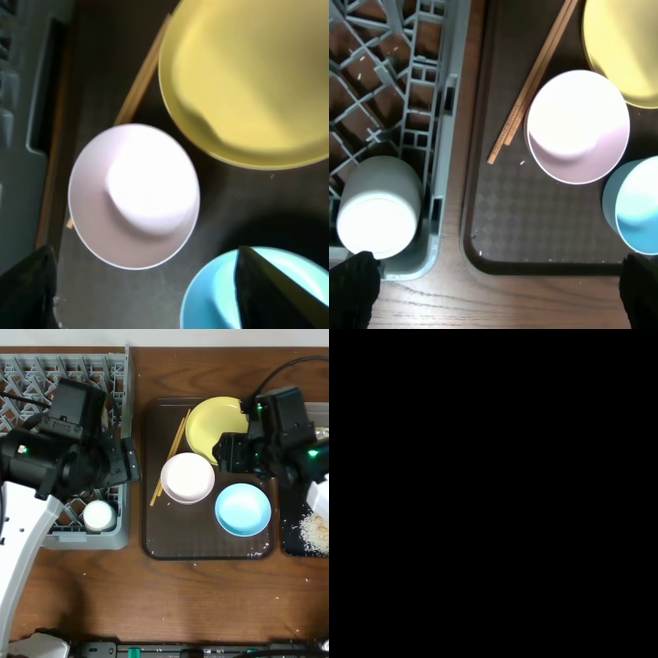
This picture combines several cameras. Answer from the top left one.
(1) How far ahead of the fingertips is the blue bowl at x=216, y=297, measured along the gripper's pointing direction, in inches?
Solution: 4.4 inches
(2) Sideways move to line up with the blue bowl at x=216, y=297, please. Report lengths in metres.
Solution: right by 0.063 metres
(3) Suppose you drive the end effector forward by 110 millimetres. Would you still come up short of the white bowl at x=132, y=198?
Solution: yes
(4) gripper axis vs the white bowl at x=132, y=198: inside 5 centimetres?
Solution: no
